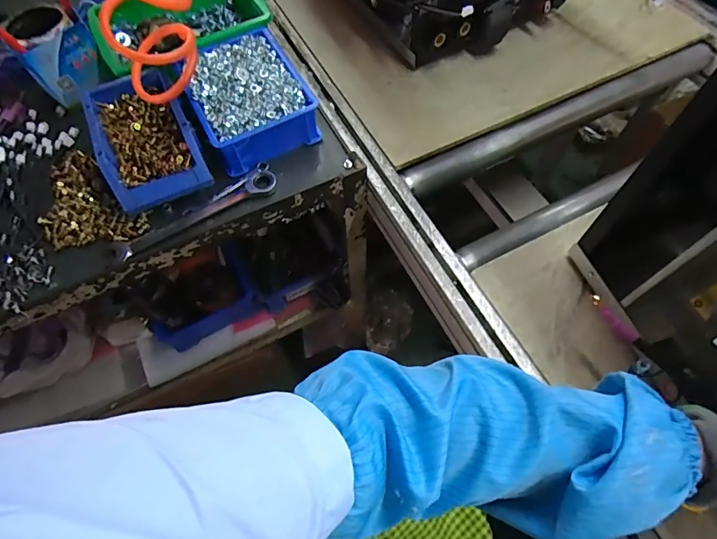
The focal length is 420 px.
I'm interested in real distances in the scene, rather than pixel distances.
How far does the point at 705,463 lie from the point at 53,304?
63.4 centimetres

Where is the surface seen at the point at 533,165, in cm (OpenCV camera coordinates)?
(48.9, -28.9, 116.9)

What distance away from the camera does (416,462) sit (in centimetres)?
25.5

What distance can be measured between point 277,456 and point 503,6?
678 mm

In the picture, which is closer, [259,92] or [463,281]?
[463,281]

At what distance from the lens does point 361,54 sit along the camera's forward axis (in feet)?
2.311

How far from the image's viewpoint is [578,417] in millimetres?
258

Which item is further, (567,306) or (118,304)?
(118,304)

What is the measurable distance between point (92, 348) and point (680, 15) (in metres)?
1.252

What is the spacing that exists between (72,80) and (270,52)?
28.9cm

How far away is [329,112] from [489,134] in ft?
0.796

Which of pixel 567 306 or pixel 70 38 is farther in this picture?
pixel 70 38

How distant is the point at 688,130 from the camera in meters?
0.318

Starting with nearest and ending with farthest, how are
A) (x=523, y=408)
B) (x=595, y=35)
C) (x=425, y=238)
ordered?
(x=523, y=408) < (x=425, y=238) < (x=595, y=35)

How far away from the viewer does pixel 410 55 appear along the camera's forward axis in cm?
66.5

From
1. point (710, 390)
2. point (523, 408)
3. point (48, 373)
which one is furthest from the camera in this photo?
point (48, 373)

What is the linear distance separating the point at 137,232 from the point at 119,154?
99 mm

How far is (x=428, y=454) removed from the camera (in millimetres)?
254

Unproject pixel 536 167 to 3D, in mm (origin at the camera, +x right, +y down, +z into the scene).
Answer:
(499, -284, 1175)

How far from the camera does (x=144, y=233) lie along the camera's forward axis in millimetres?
535

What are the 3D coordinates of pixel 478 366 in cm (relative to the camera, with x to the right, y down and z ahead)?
(8.6, 6.9, 30.1)

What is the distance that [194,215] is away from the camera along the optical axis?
1.779 ft

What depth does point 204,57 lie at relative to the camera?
1.921 feet
